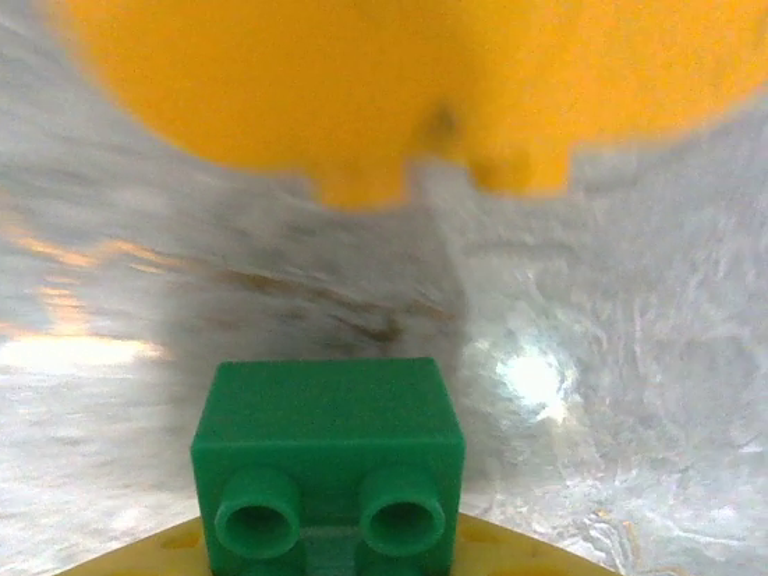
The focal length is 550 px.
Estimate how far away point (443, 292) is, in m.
0.09
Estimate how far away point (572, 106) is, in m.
0.07
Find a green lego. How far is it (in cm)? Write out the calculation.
Location: (326, 460)
Edge pixels: (202, 513), (456, 513)
Apparent span = 456 − 202 = 254 px
Physical span ≈ 3.2 cm
Distance = focal length × physical span / apparent span = 550 × 3.2 / 254 = 6.9 cm
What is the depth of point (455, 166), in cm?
7.7
